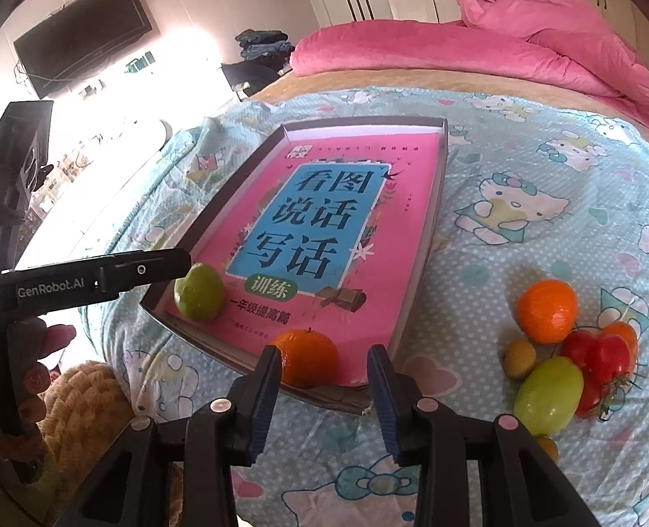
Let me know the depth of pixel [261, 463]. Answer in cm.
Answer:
13.8cm
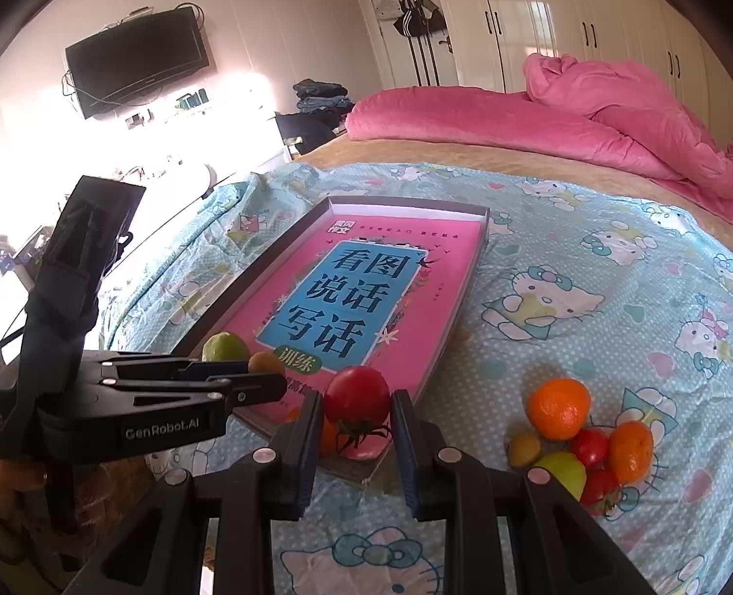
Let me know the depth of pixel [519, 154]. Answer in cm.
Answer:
52.6cm
